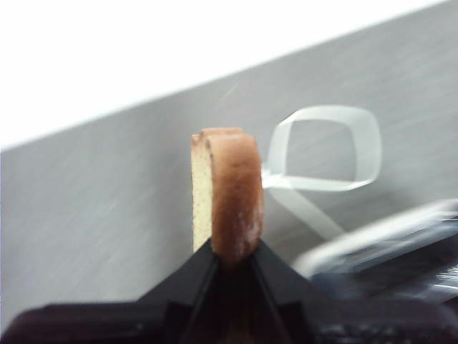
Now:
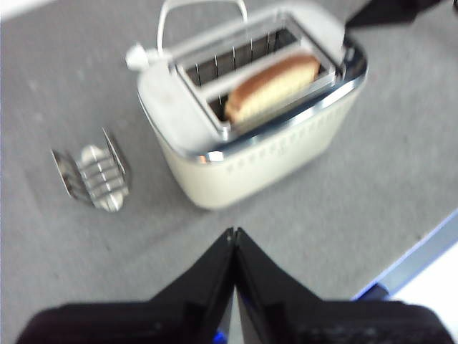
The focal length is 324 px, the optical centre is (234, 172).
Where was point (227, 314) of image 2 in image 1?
on the gripper
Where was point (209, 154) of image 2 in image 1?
out of view
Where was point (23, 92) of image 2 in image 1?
[138, 200]
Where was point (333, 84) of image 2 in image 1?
out of view
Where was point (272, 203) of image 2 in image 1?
out of view
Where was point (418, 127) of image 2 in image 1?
out of view
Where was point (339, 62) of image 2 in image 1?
out of view
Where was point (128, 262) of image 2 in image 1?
out of view
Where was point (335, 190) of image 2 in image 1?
out of view
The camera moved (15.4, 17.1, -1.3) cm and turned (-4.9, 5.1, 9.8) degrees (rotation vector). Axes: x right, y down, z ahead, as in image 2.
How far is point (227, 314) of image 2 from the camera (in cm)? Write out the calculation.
In image 1: it moves with the camera, so can't triangulate
Depth ≈ 10.3 cm
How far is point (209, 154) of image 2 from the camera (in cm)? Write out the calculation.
In image 1: out of view, so can't triangulate
Depth ≈ 31.1 cm
